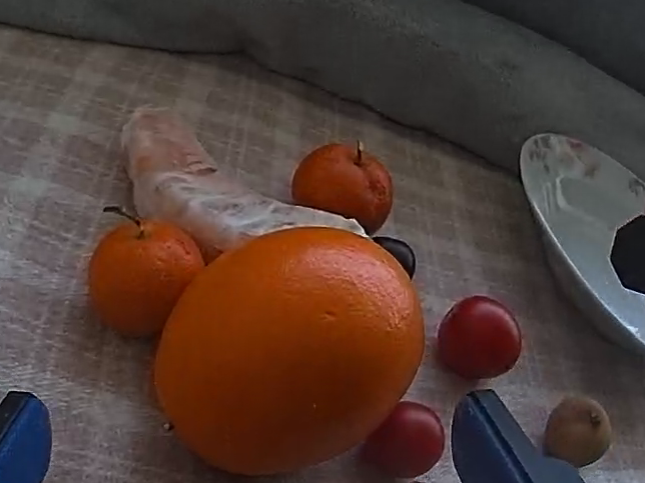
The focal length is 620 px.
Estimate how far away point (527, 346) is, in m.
0.256
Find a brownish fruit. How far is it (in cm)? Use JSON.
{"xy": [579, 428], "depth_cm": 20.2}
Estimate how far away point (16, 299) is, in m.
0.179
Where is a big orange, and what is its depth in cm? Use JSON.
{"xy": [290, 347], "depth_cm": 14.0}
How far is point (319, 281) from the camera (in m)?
0.147
